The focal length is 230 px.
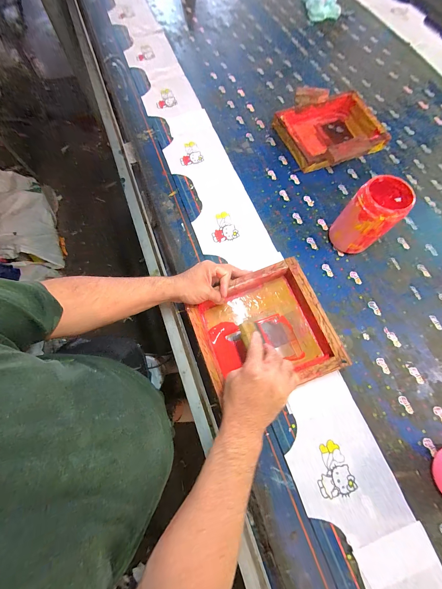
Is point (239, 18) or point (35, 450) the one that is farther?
point (239, 18)

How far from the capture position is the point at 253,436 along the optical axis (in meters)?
0.339

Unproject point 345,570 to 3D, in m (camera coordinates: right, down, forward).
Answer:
(0.200, 0.449, 0.387)

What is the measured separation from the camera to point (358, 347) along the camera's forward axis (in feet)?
1.660

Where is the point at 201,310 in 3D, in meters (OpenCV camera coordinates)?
(-0.046, 0.035, 0.516)

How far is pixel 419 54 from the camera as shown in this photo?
2.970ft

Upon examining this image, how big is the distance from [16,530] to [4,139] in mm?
2588

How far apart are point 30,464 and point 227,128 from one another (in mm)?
850

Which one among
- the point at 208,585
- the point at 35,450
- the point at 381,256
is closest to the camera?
the point at 35,450

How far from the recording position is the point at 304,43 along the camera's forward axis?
0.915 meters

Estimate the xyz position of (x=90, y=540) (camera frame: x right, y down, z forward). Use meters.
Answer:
(-0.120, 0.225, 0.204)

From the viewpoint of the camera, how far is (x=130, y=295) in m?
0.428

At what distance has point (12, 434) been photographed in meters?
0.189

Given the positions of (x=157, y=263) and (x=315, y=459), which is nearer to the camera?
(x=315, y=459)

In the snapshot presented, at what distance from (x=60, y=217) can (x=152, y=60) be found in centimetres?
137.0

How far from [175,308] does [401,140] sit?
0.812 meters

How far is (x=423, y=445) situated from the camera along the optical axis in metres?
0.450

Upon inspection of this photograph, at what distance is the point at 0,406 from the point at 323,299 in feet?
1.797

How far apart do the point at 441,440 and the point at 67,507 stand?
1.970ft

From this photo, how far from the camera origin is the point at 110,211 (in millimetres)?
1887

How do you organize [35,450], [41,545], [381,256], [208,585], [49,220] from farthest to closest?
1. [49,220]
2. [381,256]
3. [208,585]
4. [35,450]
5. [41,545]

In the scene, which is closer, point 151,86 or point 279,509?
point 279,509

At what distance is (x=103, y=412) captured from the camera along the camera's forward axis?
0.954 feet
